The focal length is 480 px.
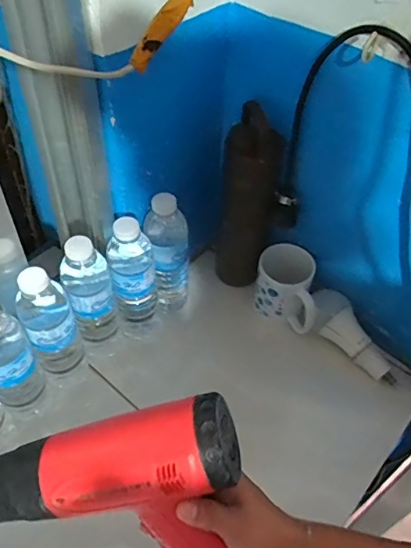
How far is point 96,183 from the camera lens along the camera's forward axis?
58.7cm

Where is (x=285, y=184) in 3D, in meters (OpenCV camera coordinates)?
(0.107, -0.119, 0.647)

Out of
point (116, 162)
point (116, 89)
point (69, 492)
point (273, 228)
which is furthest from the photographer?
point (273, 228)

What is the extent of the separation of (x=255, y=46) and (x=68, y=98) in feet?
0.765

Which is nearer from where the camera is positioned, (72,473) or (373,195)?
(72,473)

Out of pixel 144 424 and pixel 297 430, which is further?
pixel 297 430

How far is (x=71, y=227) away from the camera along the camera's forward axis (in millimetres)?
683

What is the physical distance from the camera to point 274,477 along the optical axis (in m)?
0.599

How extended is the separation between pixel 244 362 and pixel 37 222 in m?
0.438

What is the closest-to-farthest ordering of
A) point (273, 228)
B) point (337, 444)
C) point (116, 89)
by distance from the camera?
1. point (116, 89)
2. point (337, 444)
3. point (273, 228)

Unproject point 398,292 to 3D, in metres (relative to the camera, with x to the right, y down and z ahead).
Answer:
(0.258, 0.025, 0.649)

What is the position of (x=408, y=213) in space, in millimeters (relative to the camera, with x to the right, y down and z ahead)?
(234, -70, 560)

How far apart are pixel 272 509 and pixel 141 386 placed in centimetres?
28.3

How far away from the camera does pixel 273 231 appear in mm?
709

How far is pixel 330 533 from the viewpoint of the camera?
1.380ft

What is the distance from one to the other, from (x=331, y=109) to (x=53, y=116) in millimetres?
314

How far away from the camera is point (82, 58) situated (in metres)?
0.461

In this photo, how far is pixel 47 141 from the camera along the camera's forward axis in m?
0.584

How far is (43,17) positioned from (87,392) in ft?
1.517

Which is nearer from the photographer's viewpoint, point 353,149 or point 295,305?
point 353,149

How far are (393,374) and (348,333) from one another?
83 millimetres

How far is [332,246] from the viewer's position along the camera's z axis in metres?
0.676

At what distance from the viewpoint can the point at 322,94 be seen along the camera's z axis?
54.6 centimetres
